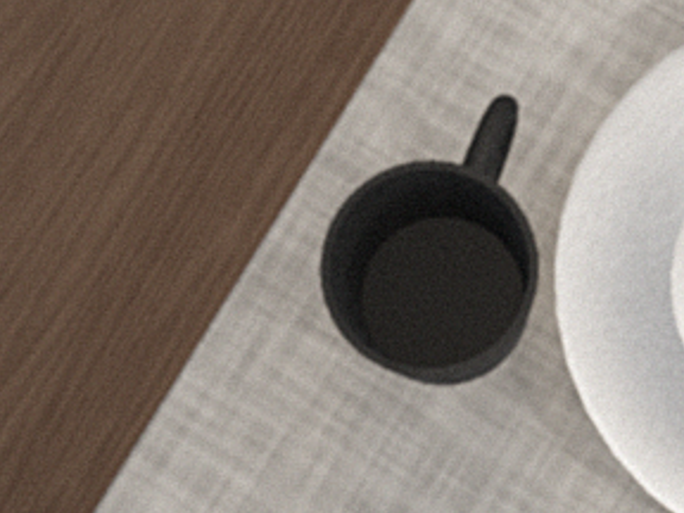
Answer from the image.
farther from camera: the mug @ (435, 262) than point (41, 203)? No
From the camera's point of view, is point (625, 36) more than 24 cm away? Yes
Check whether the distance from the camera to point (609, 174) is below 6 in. No
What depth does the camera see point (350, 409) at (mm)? Roughly 369 mm.
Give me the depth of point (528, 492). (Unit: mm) About 351 mm.
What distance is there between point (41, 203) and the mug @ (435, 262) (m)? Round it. Approximately 1.05 m.
